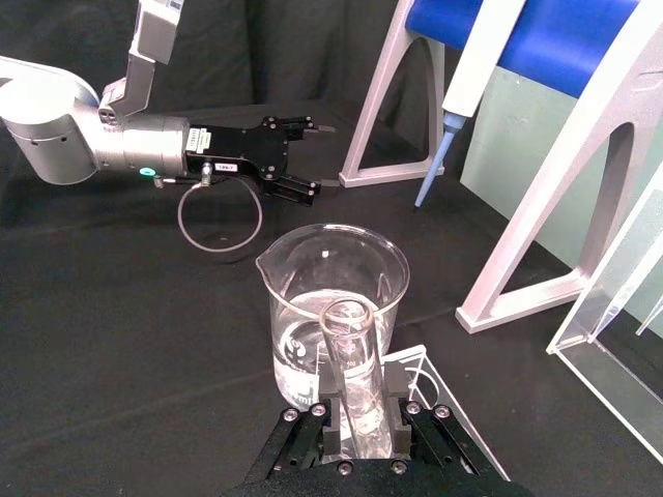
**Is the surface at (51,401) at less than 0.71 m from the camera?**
yes

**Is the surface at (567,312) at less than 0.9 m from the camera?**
yes

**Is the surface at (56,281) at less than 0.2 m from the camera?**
no

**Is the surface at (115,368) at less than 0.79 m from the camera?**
yes

